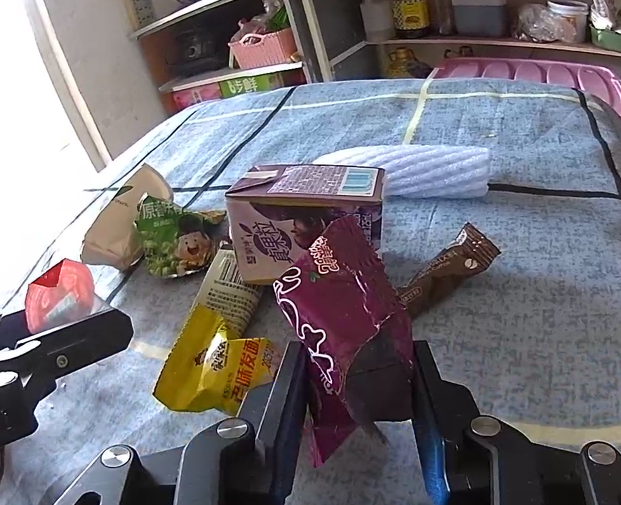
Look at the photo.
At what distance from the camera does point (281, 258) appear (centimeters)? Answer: Close to 18.6cm.
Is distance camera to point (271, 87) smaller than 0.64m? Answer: No.
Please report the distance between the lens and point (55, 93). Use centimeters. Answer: It's roughly 107.7cm from the lens.
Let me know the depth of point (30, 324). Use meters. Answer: 0.150m.
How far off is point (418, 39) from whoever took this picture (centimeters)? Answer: It's about 103.8cm away.
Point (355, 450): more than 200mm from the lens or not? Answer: No.
